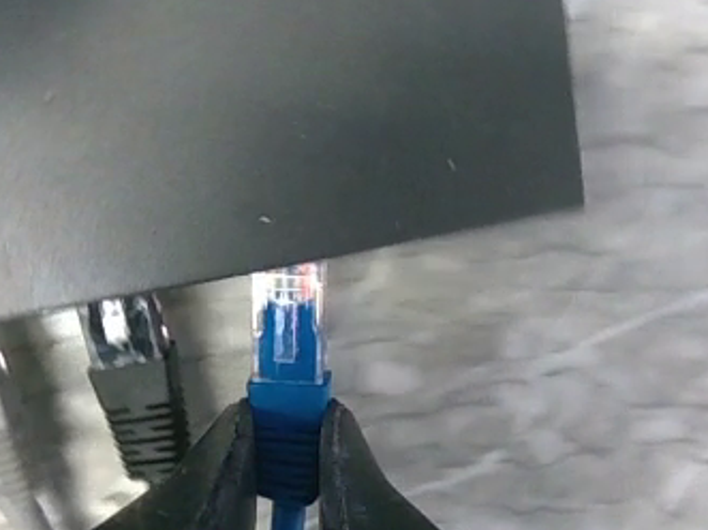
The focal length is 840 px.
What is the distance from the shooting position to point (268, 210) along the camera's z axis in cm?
11.4

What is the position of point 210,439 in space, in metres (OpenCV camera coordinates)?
(-0.022, 0.026, 0.125)

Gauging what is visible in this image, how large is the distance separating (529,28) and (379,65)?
21 mm

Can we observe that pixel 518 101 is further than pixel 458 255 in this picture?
No

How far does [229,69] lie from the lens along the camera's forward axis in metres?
0.111

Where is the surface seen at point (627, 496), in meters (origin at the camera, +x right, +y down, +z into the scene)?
(0.053, 0.045, 0.163)

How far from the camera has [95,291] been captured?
11.7 cm

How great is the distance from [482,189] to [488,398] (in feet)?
0.168

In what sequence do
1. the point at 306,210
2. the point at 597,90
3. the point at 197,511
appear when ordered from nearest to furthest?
the point at 197,511
the point at 306,210
the point at 597,90

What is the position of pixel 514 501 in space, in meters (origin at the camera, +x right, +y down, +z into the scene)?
(0.031, 0.046, 0.161)

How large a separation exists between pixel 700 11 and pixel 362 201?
6.9 cm

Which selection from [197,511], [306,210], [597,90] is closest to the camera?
[197,511]

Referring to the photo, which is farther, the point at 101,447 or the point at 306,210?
the point at 101,447

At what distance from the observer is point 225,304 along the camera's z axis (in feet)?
0.486

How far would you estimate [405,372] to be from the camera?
0.154m

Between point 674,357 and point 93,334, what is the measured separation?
0.103 meters

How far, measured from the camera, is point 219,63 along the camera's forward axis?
11.0 centimetres

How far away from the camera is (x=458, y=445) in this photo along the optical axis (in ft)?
0.517

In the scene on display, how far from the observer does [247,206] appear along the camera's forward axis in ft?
0.375

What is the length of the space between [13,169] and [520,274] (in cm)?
8.6

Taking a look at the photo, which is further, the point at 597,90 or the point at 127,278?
the point at 597,90

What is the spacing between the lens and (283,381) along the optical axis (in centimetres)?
13.5
